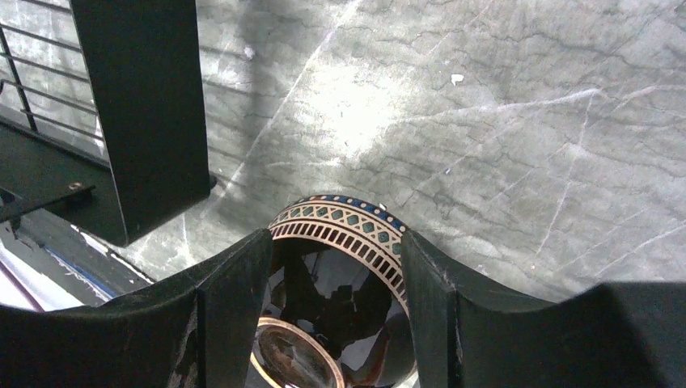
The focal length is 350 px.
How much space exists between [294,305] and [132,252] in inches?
8.83

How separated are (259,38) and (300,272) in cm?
10.9

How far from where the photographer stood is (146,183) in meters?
0.152

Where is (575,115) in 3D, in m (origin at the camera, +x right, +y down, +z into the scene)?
(0.080, -0.027, 0.123)

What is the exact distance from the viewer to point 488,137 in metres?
0.138

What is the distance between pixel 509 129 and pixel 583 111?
0.024 meters

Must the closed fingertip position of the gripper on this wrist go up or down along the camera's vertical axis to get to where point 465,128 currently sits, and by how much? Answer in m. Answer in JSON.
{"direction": "up", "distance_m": 0.044}

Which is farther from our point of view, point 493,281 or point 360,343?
point 360,343

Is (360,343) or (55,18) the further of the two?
(55,18)

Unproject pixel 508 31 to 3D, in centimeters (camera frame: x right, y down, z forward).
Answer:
(5.5, -5.6, 12.1)

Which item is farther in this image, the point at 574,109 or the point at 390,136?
the point at 390,136

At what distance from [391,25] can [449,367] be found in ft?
0.393

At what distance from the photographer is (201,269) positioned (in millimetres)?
97

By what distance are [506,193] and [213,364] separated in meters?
0.122

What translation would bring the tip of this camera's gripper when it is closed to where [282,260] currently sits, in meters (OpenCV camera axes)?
(-0.024, 0.012, 0.008)

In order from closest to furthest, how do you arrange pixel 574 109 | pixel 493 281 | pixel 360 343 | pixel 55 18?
pixel 493 281 → pixel 574 109 → pixel 360 343 → pixel 55 18

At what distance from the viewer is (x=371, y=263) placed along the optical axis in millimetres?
146

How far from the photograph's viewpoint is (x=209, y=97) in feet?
0.627

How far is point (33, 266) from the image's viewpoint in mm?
407

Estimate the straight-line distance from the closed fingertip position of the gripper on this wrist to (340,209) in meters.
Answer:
0.020

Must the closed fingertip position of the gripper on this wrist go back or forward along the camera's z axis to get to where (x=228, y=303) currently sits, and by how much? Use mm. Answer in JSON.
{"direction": "back", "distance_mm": 52}

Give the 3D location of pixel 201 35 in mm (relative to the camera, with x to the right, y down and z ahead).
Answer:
(-75, -80, 176)

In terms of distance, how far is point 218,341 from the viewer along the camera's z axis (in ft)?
0.296

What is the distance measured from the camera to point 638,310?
33 millimetres

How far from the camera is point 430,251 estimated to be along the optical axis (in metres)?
0.111

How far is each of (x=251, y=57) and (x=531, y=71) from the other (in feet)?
0.402

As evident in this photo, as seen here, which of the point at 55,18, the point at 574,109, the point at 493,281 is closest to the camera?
the point at 493,281
